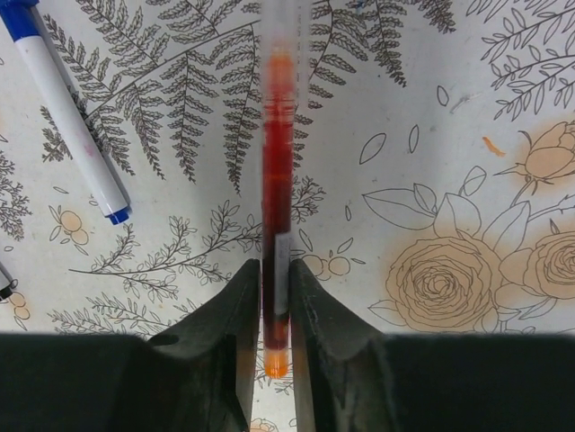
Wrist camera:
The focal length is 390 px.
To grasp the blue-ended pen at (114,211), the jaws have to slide left.
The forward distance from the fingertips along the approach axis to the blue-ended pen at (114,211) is 16 mm.
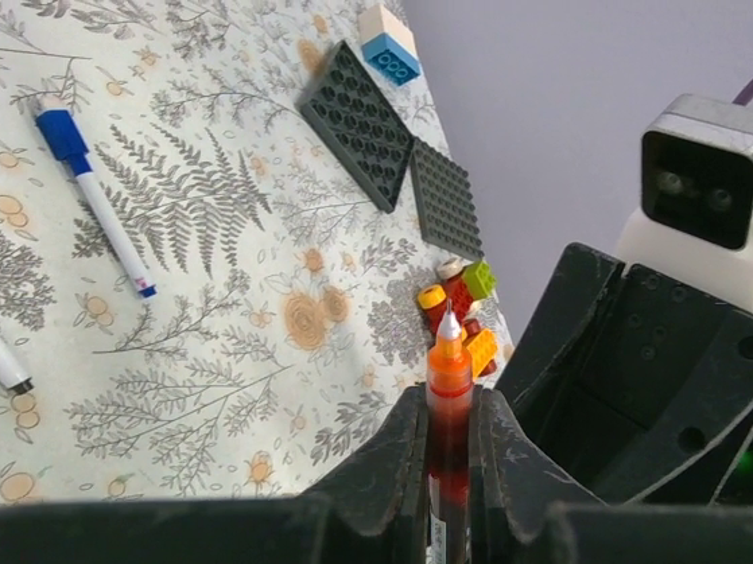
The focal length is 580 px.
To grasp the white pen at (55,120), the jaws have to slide left.
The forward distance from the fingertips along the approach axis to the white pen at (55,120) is 189 mm.
